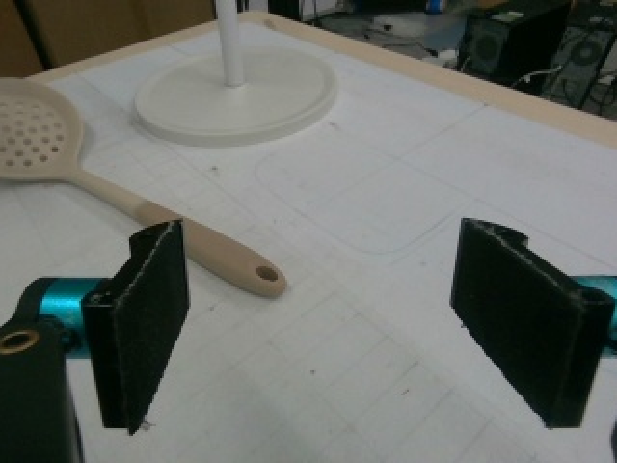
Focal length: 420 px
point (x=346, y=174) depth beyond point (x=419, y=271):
7.5 cm
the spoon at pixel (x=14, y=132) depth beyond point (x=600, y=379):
13.6 cm
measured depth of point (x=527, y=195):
30.2 cm
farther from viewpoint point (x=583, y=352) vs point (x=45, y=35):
point (x=45, y=35)
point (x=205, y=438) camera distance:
18.2 cm
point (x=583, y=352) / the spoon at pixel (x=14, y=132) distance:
41.2 cm
